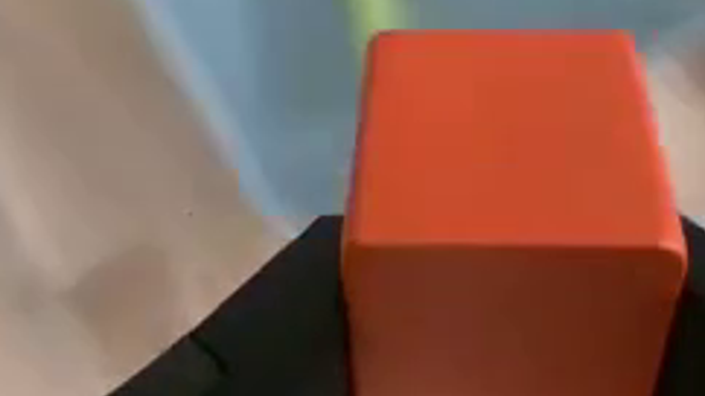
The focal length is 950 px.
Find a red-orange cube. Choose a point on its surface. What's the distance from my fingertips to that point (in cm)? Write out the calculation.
Where the fingertips would meet: at (487, 251), depth ≈ 10.9 cm
Red-orange cube: at (511, 251), depth ≈ 8.3 cm
Ahead = object depth − fingertip depth = 8.3 − 10.9 = -2.6 cm
Right of the fingertips ≈ 0.0 cm
Down from the fingertips ≈ -0.4 cm
Distance = √(ahead² + right² + down²) = √((-2.6)² + 0.0² + (-0.4)²) = 2.6 cm
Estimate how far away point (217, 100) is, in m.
0.365
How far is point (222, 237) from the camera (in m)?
0.361
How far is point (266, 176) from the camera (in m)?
0.365
